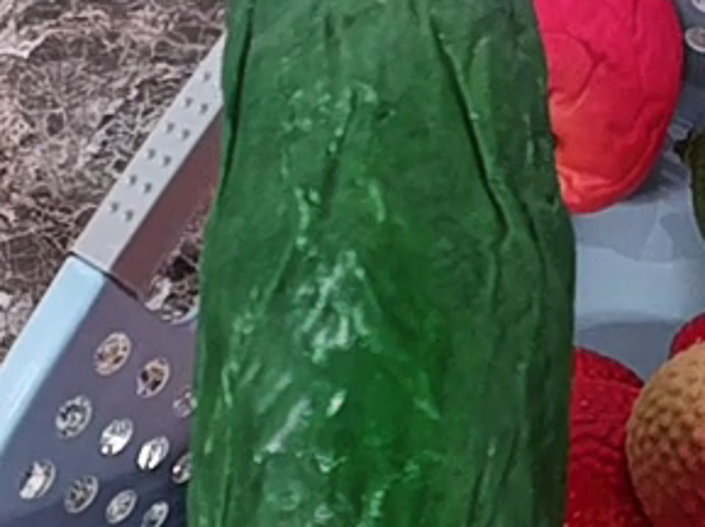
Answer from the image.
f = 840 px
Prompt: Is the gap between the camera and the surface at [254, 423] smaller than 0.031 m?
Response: No.

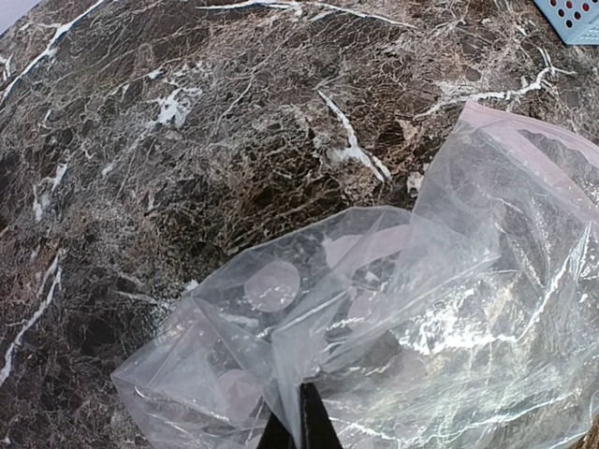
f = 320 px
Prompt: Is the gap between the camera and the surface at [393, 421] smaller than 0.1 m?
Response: No.

